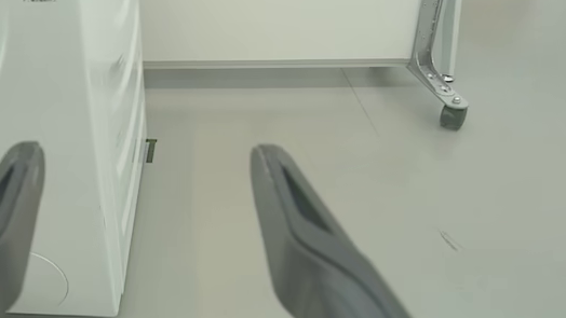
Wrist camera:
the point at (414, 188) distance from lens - 948 millimeters
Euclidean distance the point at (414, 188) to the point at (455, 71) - 505 millimeters
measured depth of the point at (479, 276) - 789 millimeters
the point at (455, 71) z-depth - 1354 millimeters
